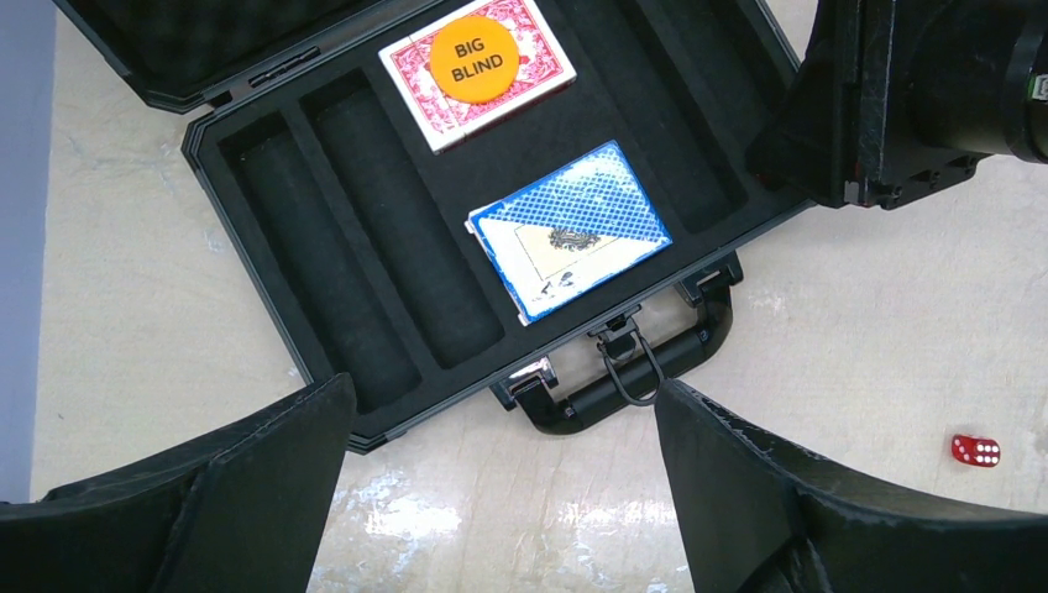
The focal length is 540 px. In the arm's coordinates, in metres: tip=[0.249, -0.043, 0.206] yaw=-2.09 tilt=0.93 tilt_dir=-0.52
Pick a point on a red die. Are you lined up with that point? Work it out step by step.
Red die: at (976, 451)
Going straight down, the gripper lands at: (512, 366)
Error right in the image: about 0.295 m
Error up in the image: about -0.053 m
Image right, in the arm's axes = (cos(yaw), sin(yaw)) = (cos(-2.09), sin(-2.09)) = (-0.496, -0.868)
Image up, in the arm's axes = (-sin(yaw), cos(yaw)) = (0.868, -0.496)
Move = error right * image right + error up * image up = 0.295 * (-0.496, -0.868) + (-0.053) * (0.868, -0.496) = (-0.192, -0.230) m
Target = tip + move = (0.249, -0.043) + (-0.192, -0.230) = (0.057, -0.273) m
Length of the move = sqrt((-0.192)^2 + (-0.230)^2) = 0.300 m
Lined up (within 0.02 m)? 0.300 >= 0.02, so no
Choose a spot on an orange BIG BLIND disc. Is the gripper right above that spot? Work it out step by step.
Orange BIG BLIND disc: at (475, 58)
Going straight down, the gripper lands at: (512, 366)
Error right in the image: about -0.022 m
Error up in the image: about 0.168 m
Image right, in the arm's axes = (cos(yaw), sin(yaw)) = (cos(-2.09), sin(-2.09)) = (-0.496, -0.868)
Image up, in the arm's axes = (-sin(yaw), cos(yaw)) = (0.868, -0.496)
Move = error right * image right + error up * image up = -0.022 * (-0.496, -0.868) + 0.168 * (0.868, -0.496) = (0.157, -0.064) m
Target = tip + move = (0.249, -0.043) + (0.157, -0.064) = (0.406, -0.107) m
Length of the move = sqrt(0.157^2 + (-0.064)^2) = 0.170 m
Lined up (within 0.02 m)? 0.170 >= 0.02, so no
